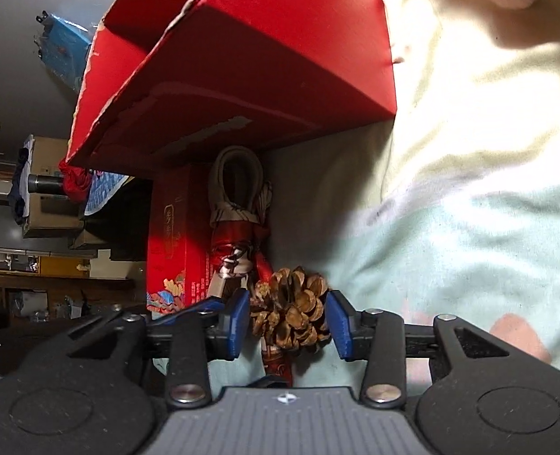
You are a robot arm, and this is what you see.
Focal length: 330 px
Query: Could you estimate how far the scarf at (240, 229) is from the camera in inches?
Result: 8.7 inches
Query: what is distance of point (173, 288) to the camera
(in inches)
Result: 10.4 inches
Query: Is the pinecone at (292, 312) more than 10 inches from where the picture was taken? (Y/N)
Result: N
Query: What's the camera's distance to point (53, 141) in inches?
Result: 42.0 inches
Query: What depth would a depth sensor at the camera report for point (328, 114) in inches?
Result: 6.9 inches
Query: What is the depth value of point (36, 57) in inches?
Result: 31.0 inches
Query: Compare the depth of point (464, 250) and point (392, 159). Which is farther?
Result: point (392, 159)
